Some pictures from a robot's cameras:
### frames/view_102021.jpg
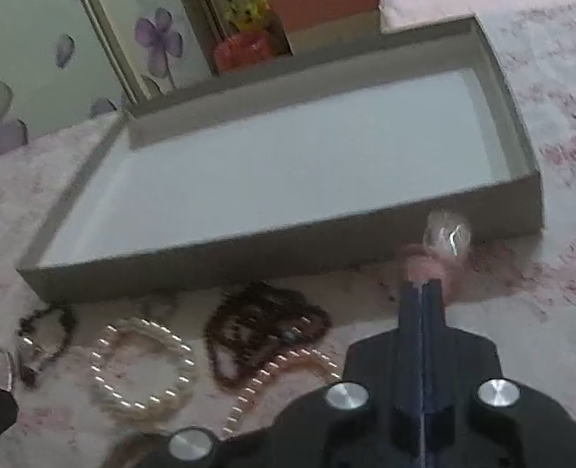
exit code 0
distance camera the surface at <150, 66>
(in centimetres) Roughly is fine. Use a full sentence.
The surface at <150, 66> lies at roughly 184cm from the camera.
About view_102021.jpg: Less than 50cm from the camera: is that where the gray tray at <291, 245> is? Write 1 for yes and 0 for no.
1
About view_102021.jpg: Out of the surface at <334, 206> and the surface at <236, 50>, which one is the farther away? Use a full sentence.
Between the surface at <236, 50> and the surface at <334, 206>, the one that lies farther from the camera is the surface at <236, 50>.
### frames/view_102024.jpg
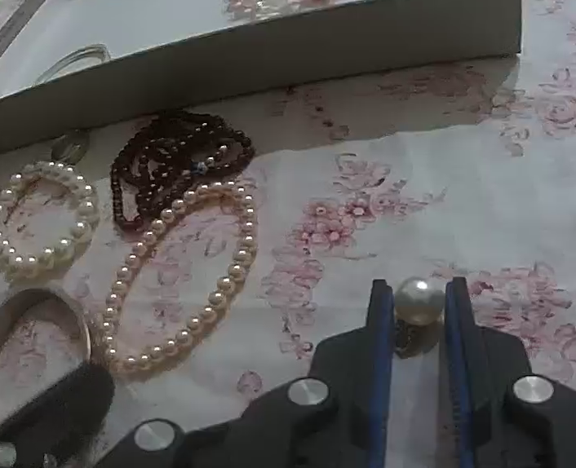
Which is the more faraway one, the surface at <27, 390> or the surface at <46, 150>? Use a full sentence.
Measured from the camera, the farther of the surface at <27, 390> and the surface at <46, 150> is the surface at <46, 150>.
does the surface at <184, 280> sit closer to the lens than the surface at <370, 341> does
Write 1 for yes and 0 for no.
0
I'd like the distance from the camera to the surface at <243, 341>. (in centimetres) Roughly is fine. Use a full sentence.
The depth of the surface at <243, 341> is 15cm.
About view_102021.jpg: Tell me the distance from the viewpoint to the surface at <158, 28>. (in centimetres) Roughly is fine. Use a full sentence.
The camera's distance to the surface at <158, 28> comes out to 191cm.
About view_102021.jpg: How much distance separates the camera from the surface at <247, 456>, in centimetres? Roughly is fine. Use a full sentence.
The range from the camera to the surface at <247, 456> is 8cm.
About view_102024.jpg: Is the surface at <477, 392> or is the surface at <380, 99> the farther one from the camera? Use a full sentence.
Out of the surface at <477, 392> and the surface at <380, 99>, the one further from the camera is the surface at <380, 99>.
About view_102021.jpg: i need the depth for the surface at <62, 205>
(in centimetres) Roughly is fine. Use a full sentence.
The camera's distance to the surface at <62, 205> comes out to 37cm.
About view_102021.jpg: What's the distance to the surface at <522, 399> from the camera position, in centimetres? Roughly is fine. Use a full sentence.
From the lens, the surface at <522, 399> is about 7cm away.
